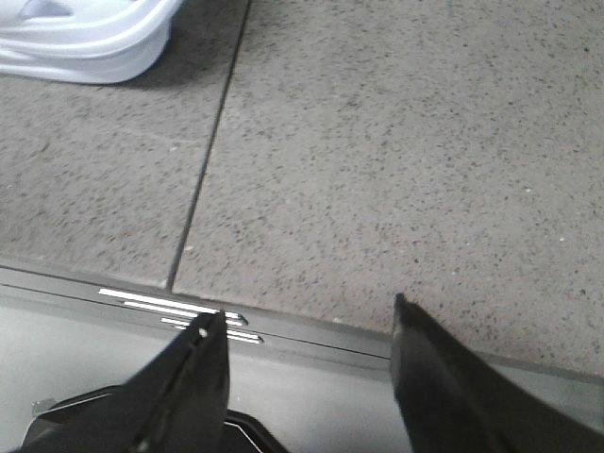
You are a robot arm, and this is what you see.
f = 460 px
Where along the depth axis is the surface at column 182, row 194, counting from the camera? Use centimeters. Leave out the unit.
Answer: 28.9
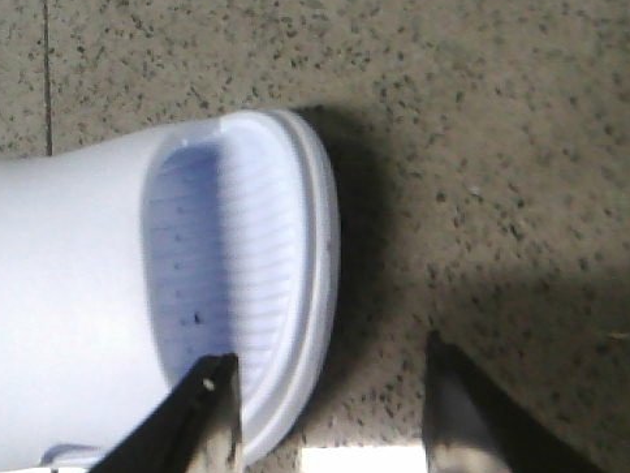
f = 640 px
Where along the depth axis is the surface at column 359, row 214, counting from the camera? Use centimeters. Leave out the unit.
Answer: 18.9
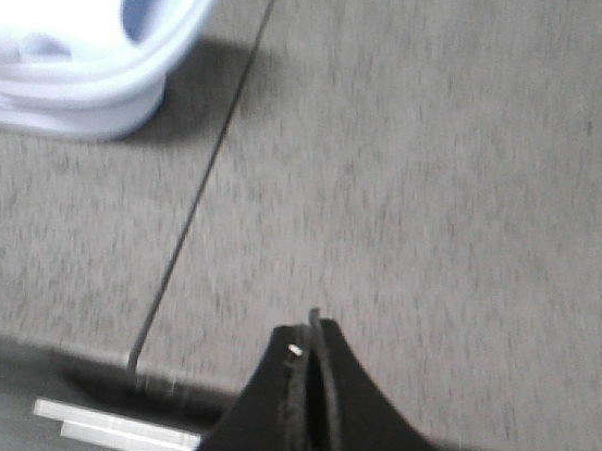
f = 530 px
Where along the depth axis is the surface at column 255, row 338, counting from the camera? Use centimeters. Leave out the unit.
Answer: 27.3
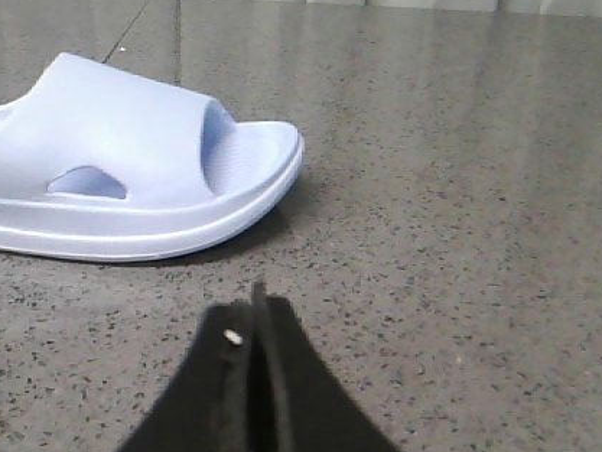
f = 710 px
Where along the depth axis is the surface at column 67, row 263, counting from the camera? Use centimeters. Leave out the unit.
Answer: 28.2
